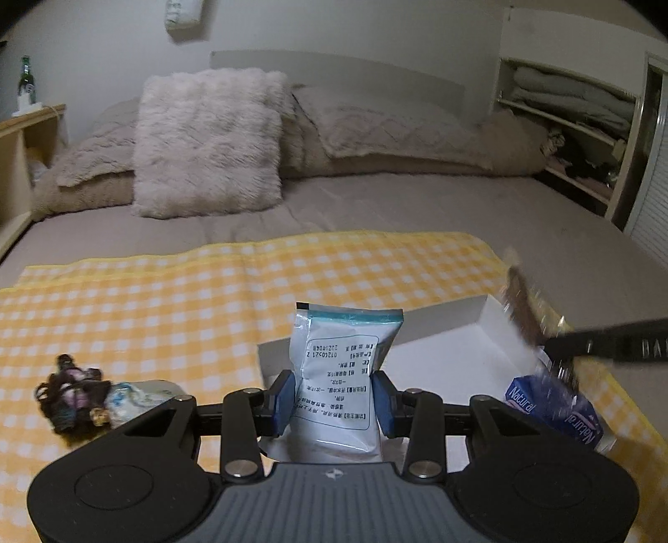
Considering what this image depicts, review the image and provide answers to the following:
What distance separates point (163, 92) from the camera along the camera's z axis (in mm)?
508

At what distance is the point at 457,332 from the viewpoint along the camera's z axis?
397 millimetres

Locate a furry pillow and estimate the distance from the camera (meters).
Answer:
(208,142), 0.554 meters

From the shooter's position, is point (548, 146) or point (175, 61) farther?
point (548, 146)

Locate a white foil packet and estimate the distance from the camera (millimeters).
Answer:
(340, 368), 146 millimeters

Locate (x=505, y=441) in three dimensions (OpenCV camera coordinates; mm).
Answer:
(43, 33, 63)

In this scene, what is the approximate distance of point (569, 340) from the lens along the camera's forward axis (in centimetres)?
18.7

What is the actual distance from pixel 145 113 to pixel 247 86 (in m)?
0.246

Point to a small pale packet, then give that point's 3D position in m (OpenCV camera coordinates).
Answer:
[133,397], at (-0.182, 0.083, 0.233)

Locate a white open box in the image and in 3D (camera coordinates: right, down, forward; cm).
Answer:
(443, 334), at (14.5, 3.8, 39.3)

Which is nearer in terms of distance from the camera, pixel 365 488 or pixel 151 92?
pixel 365 488

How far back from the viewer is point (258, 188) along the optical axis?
2.037 feet

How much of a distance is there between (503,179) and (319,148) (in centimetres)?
79.2

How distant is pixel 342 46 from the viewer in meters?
0.886

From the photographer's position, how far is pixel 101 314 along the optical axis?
357mm

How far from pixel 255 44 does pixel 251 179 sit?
67.9 centimetres

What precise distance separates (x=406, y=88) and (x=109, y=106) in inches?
45.64

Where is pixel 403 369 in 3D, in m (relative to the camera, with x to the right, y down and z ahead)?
(0.080, 0.073, 0.345)

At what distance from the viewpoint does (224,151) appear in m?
0.568

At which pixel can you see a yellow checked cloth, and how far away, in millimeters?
(166, 301), 402 millimeters

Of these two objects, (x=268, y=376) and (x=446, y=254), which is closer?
(x=268, y=376)

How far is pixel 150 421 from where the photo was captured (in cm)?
7.6
